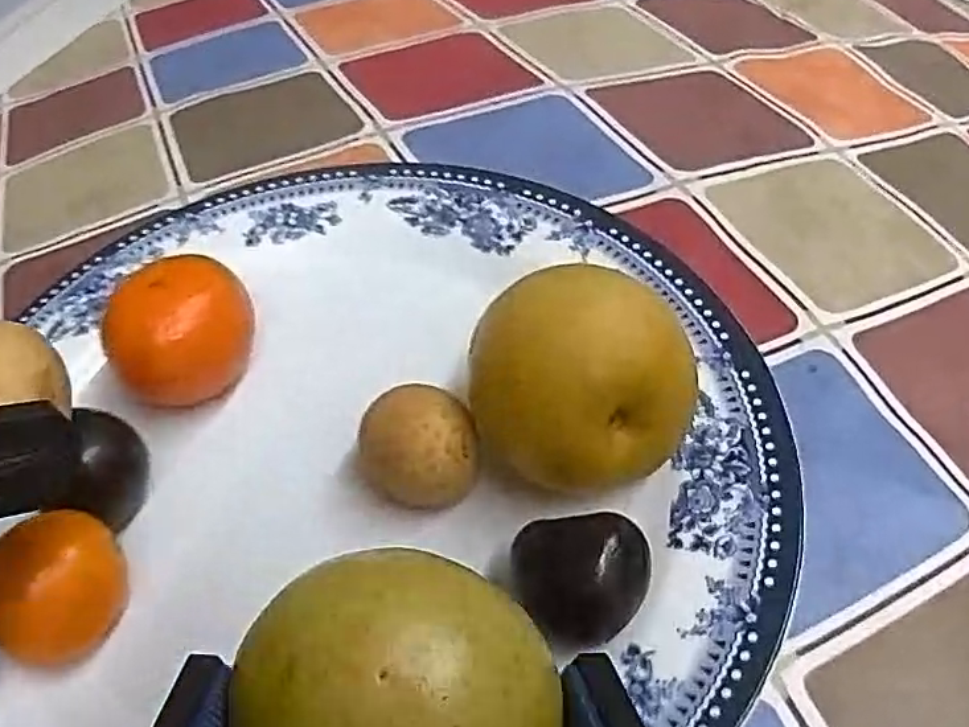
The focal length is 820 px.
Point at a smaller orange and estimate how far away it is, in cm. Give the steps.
Pixel: (175, 328)
Endpoints: (107, 355), (252, 307)
Apparent span = √((252 - 107)² + (355 - 307)²) = 153 px
True span ≈ 3.8 cm
Distance = focal length · true span / apparent span = 820 · 3.8 / 153 = 20.4 cm
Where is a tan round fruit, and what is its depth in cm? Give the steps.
Pixel: (418, 447)
Endpoints: (417, 383), (417, 508)
Apparent span = 508 - 383 = 125 px
True span ≈ 2.7 cm
Distance = focal length · true span / apparent span = 820 · 2.7 / 125 = 17.7 cm
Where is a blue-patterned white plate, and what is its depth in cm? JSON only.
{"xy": [373, 268], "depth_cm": 23.1}
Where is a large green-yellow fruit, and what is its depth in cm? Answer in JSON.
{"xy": [395, 698], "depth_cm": 10.0}
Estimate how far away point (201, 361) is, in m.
0.19
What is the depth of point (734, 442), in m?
0.17
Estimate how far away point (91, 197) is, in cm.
28.7
